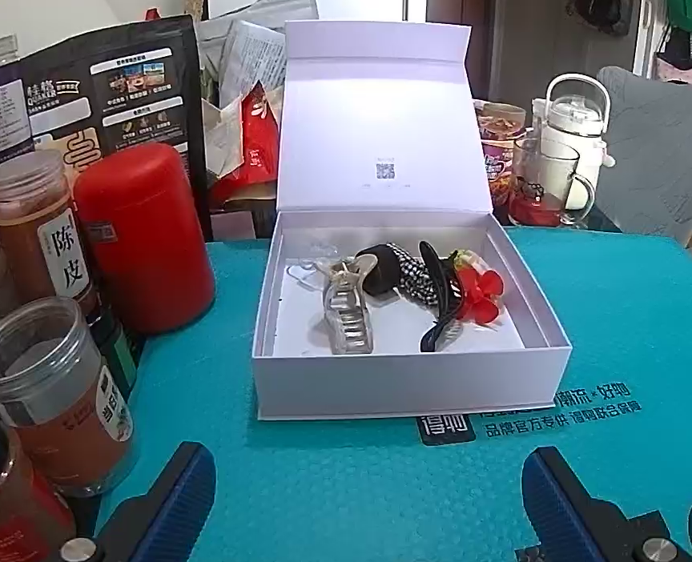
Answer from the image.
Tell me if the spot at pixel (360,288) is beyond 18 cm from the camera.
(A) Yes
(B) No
A
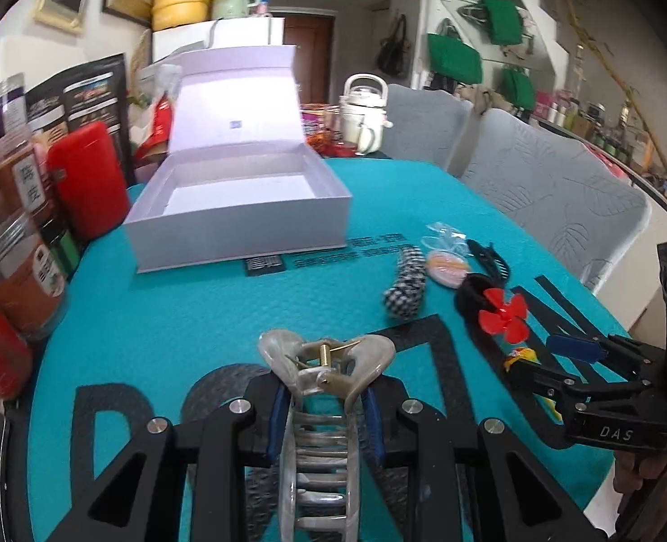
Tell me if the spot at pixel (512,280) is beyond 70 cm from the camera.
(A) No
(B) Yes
A
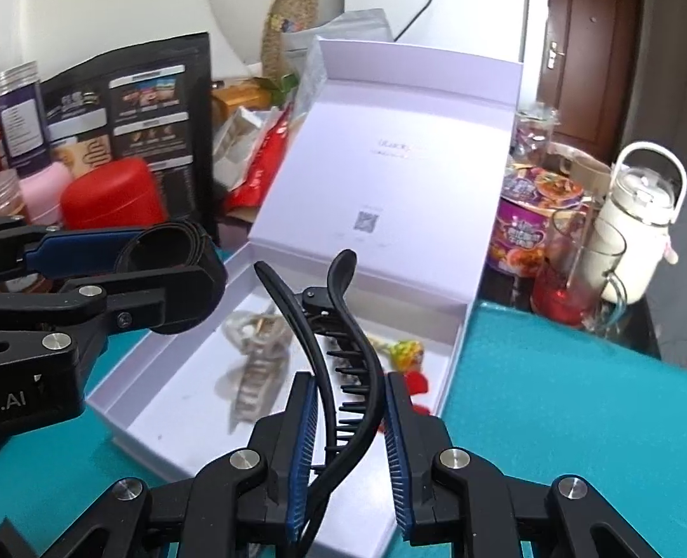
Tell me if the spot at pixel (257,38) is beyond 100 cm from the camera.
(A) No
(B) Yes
A
